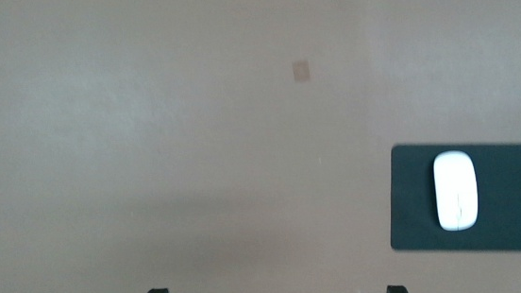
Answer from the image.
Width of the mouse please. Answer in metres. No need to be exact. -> 0.06 metres.
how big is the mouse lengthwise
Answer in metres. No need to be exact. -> 0.12 metres.
